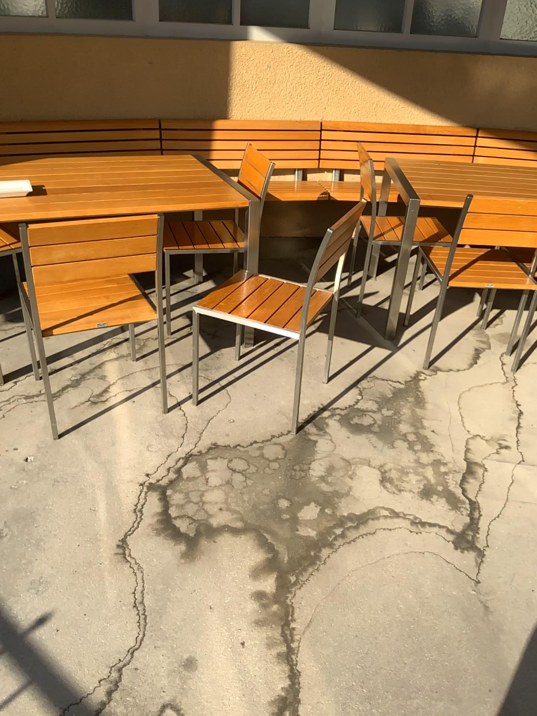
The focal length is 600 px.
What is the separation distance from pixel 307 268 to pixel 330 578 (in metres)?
2.67

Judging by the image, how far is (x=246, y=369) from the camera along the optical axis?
2.79 meters

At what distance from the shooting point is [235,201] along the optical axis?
259 centimetres

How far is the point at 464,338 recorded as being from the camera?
3.19 metres

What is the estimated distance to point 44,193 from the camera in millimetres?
2520

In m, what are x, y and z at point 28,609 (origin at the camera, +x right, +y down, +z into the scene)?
(-0.67, 0.70, 1.65)

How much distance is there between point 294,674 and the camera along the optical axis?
1.54m

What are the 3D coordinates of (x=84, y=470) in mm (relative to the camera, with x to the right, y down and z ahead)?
(-666, 409, 2148)

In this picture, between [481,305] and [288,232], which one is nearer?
[481,305]

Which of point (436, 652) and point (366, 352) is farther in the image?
point (366, 352)

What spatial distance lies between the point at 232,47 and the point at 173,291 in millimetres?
1684

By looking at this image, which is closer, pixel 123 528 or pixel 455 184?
pixel 123 528

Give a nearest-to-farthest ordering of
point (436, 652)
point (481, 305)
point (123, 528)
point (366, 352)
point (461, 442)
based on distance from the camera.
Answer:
point (436, 652)
point (123, 528)
point (461, 442)
point (366, 352)
point (481, 305)

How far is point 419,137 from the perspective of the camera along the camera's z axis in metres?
4.14

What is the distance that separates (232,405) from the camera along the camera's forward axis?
255 centimetres

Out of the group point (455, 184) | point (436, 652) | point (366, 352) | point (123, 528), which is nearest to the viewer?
point (436, 652)

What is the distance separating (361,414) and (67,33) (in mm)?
2809

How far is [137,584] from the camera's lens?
1.74 metres

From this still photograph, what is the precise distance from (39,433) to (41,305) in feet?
1.68

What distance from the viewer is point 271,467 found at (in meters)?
2.23

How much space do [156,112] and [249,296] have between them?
2030 mm

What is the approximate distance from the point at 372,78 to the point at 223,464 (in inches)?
118

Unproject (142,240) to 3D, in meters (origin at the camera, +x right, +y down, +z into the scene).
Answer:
(-0.43, -0.39, 2.03)
